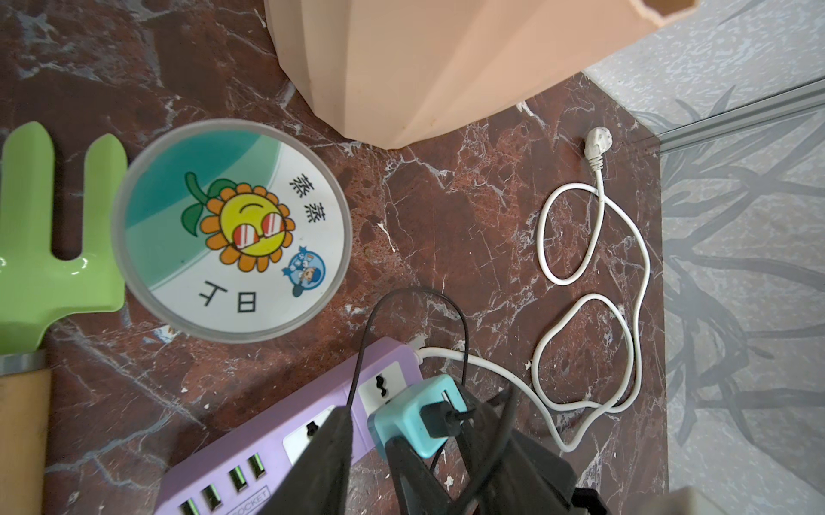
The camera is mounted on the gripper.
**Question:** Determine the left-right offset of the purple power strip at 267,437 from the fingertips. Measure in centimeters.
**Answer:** left by 8.1 centimetres

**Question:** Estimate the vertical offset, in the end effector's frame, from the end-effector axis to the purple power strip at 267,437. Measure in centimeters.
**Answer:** down by 7.1 centimetres

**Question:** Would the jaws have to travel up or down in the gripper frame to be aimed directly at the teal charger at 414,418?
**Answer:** down

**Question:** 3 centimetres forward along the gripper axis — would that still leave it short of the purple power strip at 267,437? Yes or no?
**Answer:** yes

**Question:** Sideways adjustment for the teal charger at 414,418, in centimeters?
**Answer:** right by 0.2 centimetres

